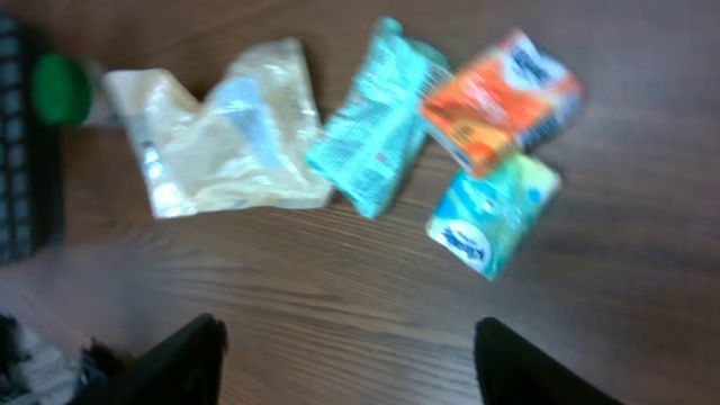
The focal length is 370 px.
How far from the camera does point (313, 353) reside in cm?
33.3

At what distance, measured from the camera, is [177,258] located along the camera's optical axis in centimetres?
42.3

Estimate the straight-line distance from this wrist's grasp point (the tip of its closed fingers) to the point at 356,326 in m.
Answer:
0.223

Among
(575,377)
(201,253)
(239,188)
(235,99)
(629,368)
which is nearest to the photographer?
(575,377)

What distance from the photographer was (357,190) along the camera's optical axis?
25.2cm

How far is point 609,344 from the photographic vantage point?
0.215 metres

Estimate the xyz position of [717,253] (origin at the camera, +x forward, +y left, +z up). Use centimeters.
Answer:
(18.7, -18.6, -2.7)

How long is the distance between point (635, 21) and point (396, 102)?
0.137 meters

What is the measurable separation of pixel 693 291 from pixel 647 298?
20 mm

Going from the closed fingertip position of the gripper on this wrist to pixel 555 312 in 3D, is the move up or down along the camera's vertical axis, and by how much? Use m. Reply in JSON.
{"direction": "down", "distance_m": 0.035}

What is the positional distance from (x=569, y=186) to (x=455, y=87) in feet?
0.301

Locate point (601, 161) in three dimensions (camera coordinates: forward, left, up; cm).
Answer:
(20.8, -14.1, 2.3)

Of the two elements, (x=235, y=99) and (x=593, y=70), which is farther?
(x=235, y=99)

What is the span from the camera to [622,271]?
208 millimetres

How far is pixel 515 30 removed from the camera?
223mm

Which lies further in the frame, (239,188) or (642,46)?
(239,188)

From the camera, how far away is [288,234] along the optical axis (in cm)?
33.3

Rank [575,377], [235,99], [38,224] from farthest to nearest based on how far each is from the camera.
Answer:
[38,224], [235,99], [575,377]

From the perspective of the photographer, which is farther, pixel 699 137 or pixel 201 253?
pixel 201 253

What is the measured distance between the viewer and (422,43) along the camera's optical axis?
24.4cm

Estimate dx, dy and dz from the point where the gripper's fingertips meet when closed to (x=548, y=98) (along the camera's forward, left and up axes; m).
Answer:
(0.095, -0.100, 0.088)

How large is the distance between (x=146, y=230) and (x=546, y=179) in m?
0.443

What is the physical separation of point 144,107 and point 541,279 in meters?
0.354

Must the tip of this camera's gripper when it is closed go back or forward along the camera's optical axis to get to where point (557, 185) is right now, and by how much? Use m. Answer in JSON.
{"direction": "forward", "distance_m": 0.104}

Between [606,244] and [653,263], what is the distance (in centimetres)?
2.3

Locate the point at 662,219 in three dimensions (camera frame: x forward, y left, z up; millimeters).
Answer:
(197, -166, -10)

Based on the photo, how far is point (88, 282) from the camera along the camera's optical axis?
543mm
